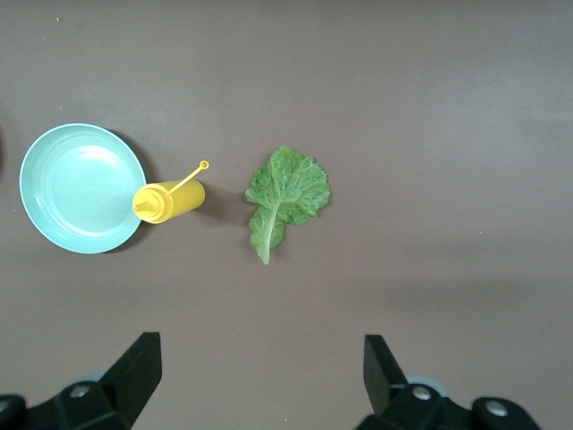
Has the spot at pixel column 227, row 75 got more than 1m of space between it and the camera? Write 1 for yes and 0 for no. 0
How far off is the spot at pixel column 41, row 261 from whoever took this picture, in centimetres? 57.1cm
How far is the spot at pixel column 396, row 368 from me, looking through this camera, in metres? 0.119m
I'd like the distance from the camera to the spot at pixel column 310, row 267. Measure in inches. 21.8in
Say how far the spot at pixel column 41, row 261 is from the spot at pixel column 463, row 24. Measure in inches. 29.6in
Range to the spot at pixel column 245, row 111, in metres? 0.523m
